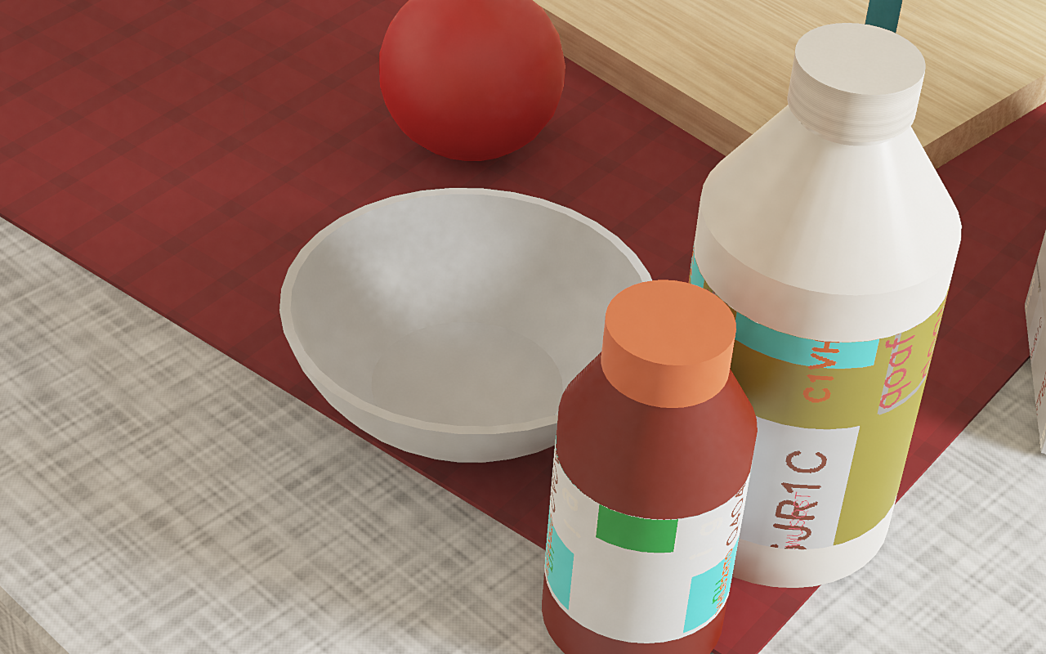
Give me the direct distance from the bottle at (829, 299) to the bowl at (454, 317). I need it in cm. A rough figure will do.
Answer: approximately 16 centimetres
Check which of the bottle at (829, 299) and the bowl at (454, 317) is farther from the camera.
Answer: the bowl
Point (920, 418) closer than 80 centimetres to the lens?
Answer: yes
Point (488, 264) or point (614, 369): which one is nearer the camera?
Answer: point (614, 369)
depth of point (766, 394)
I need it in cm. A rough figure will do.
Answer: approximately 48 centimetres
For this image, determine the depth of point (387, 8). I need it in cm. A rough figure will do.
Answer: approximately 73 centimetres
